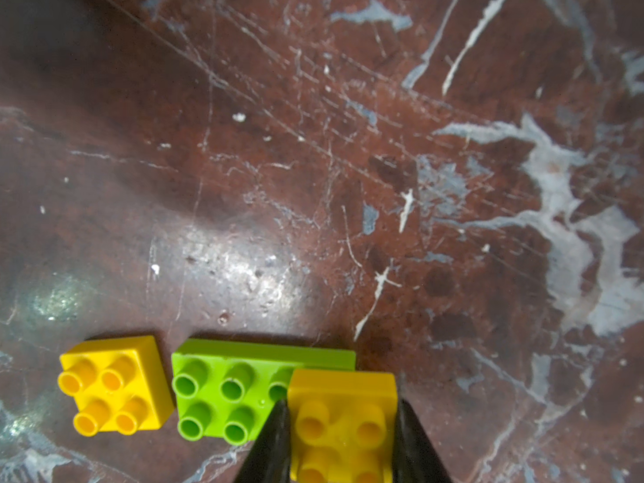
If this image were split down the middle into two tiles, which tile would lack the yellow square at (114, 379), right or left? right
With the origin at the yellow square and x increasing to the right in the image, is the green brick at (232, 377)'s x coordinate negative or positive? positive
